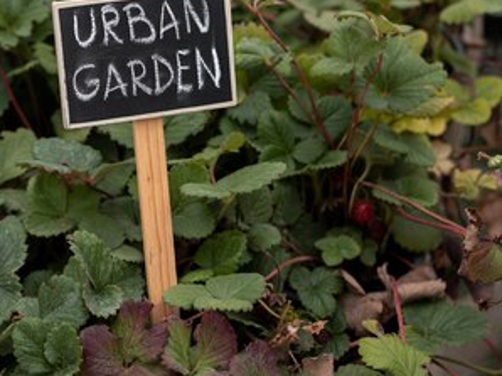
### the wooden stake at pixel x=155, y=213, width
A: 3 cm
B: 5 cm
A

